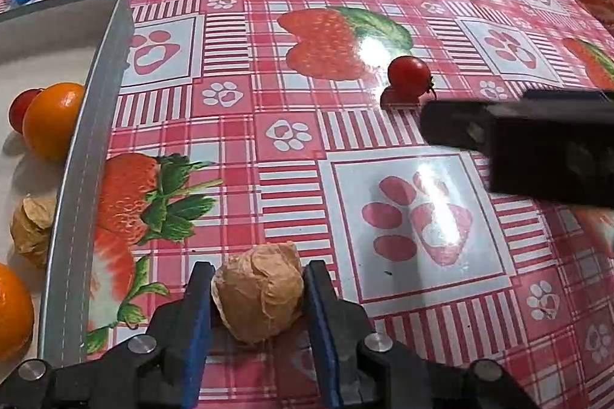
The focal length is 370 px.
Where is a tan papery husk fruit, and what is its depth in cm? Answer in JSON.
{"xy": [258, 291], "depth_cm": 10.2}
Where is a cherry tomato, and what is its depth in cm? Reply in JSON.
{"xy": [409, 73], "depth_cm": 16.7}
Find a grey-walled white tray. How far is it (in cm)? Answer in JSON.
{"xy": [98, 107], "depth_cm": 14.8}
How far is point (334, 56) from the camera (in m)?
0.197
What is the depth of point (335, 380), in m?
0.068
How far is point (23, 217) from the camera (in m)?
0.111
